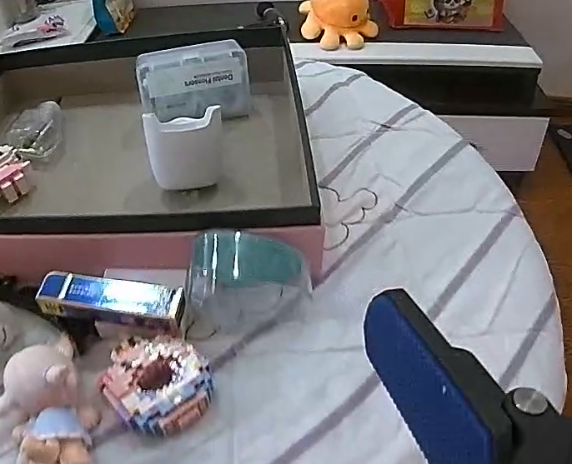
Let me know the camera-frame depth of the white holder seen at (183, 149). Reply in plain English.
The white holder seen at (183, 149) is at a depth of 335 mm.
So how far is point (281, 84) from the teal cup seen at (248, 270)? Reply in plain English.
Between point (281, 84) and the teal cup seen at (248, 270), the distance is 252 mm.
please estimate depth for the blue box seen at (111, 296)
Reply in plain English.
The depth of the blue box seen at (111, 296) is 261 mm.
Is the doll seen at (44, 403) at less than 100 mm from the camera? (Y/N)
N
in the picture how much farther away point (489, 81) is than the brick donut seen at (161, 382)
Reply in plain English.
The distance from the camera to point (489, 81) minus the distance to the brick donut seen at (161, 382) comes out to 949 mm.
